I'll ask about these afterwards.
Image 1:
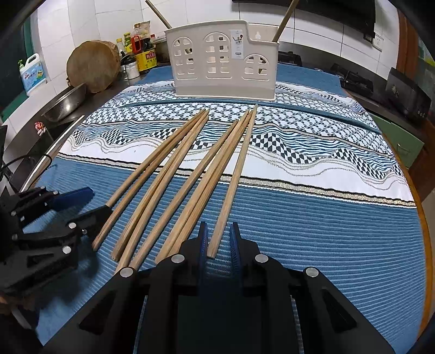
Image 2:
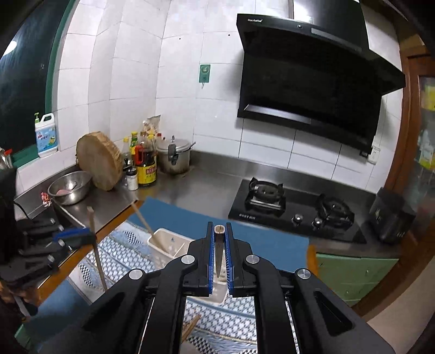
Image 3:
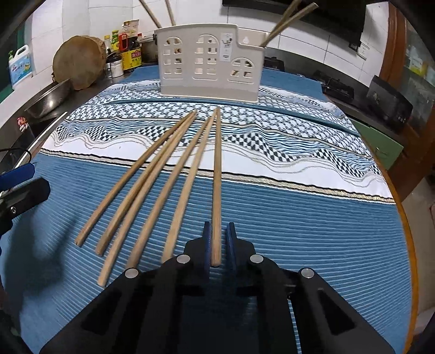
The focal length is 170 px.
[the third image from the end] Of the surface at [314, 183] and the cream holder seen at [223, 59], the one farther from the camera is the cream holder seen at [223, 59].
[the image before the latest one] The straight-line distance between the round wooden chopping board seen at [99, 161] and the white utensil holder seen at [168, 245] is 62.3 centimeters.
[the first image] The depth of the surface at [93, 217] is 12.2 centimeters.
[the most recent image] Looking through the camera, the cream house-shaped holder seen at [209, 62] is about 22.4 centimeters away.
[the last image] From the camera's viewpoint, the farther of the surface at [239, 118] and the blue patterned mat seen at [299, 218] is the surface at [239, 118].
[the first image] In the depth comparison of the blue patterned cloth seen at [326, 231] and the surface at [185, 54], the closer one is the blue patterned cloth seen at [326, 231].
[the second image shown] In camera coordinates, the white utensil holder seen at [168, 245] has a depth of 38.1 centimeters.
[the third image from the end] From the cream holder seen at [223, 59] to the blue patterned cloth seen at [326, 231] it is 27.3 centimeters.
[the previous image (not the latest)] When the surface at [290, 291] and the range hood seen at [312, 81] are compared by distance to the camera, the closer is the surface at [290, 291].
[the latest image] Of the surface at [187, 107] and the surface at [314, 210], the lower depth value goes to the surface at [314, 210].
